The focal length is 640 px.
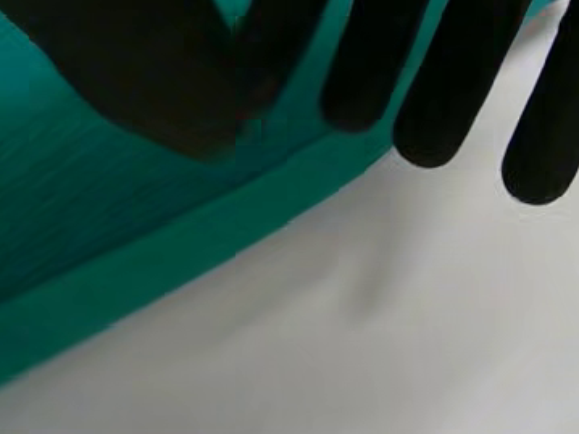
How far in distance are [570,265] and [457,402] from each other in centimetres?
8.3

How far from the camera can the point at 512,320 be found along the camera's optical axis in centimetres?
23.4

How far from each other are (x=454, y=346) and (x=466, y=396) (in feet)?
0.06

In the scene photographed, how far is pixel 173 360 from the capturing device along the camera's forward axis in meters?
0.18

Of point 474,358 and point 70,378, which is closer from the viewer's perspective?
point 70,378

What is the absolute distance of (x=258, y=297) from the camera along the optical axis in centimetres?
19.4

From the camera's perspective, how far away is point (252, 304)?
19.3 cm

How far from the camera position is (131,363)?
0.17 metres

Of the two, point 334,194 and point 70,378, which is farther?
point 334,194

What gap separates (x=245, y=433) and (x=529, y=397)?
0.11 meters

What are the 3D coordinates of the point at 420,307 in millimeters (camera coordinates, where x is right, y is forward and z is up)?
(45, 217, -31)

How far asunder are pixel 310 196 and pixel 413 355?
63 millimetres

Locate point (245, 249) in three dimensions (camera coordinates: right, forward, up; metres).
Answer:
(-0.013, 0.197, -0.010)

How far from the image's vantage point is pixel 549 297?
0.805ft

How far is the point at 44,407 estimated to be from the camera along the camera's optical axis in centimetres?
16.4

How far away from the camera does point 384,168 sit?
0.23 m

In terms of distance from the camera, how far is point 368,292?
210mm

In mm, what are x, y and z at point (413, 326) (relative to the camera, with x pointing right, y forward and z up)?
(42, 214, -37)

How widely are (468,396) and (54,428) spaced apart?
0.429 feet

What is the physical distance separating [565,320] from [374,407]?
95 millimetres
